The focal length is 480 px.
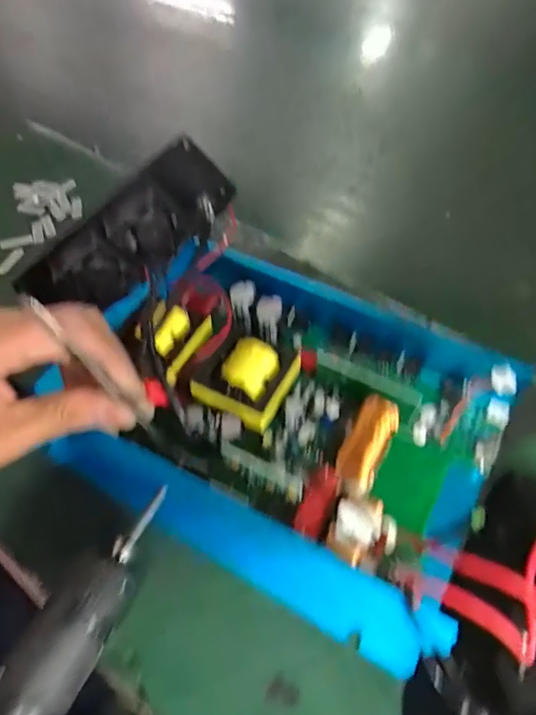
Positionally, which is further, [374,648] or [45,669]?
[374,648]

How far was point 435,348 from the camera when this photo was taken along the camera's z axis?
0.917 feet

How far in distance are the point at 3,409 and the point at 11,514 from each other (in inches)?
4.08

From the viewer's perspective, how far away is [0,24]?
78.9 cm

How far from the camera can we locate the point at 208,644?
0.235 m

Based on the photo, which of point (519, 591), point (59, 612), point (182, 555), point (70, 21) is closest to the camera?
point (519, 591)

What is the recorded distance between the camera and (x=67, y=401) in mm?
220

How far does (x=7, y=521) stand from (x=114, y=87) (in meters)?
1.235

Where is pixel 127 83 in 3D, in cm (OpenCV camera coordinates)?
(-35.8, -70.2, 121.7)

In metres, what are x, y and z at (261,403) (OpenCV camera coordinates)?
(-0.003, 0.025, 0.256)

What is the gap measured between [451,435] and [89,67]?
1.257 meters

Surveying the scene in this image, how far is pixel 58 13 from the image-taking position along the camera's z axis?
0.990m

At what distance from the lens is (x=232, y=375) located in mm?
260

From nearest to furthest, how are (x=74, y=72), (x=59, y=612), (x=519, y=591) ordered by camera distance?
(x=519, y=591)
(x=59, y=612)
(x=74, y=72)

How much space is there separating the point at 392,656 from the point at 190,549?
11.1 centimetres

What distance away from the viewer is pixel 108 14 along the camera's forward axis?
1014 mm

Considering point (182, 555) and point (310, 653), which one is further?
point (182, 555)

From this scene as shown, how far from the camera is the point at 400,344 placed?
286mm

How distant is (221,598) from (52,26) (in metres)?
1.205

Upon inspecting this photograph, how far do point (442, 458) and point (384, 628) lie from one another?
0.300ft

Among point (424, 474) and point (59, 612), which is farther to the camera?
point (424, 474)

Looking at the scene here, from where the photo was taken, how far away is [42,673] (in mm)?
202

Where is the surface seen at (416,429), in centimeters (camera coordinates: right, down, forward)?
(8.4, 4.1, 26.9)
